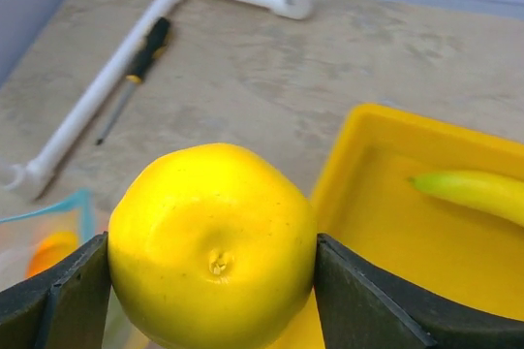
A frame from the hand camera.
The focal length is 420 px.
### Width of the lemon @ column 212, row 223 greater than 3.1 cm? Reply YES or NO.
YES

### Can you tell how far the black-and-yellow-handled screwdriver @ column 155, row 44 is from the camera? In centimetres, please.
That's 56.8 cm.

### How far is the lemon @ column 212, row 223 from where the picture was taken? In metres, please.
Close to 0.114 m.

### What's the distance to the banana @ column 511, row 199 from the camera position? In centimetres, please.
It's 31.9 cm away.

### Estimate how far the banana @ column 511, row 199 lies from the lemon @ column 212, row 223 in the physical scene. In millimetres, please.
That's roughly 306 mm.

